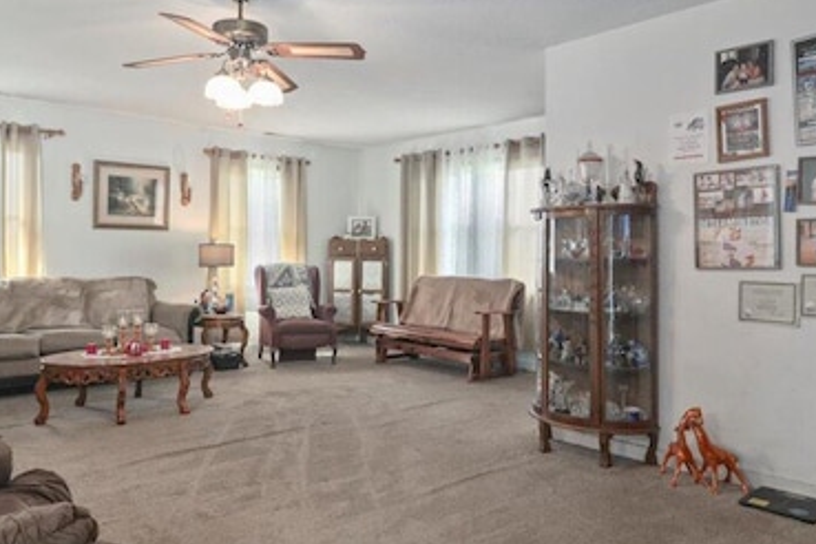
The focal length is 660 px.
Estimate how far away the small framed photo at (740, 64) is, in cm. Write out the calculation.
Opposite edges: (714, 66), (773, 66)
Physical size ≈ 30.1 cm
Apparent size = 773 - 714 = 59 px
Distance = focal length * physical size / apparent size = 660 * 30.1 / 59 = 336.7 cm
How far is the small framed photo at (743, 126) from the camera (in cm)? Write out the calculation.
Opposite edges: (743, 101), (742, 160)
Physical size ≈ 30.4 cm
Apparent size = sqrt((743 - 742)^2 + (160 - 101)^2) = 59 px
Distance = focal length * physical size / apparent size = 660 * 30.4 / 59 = 340.1 cm
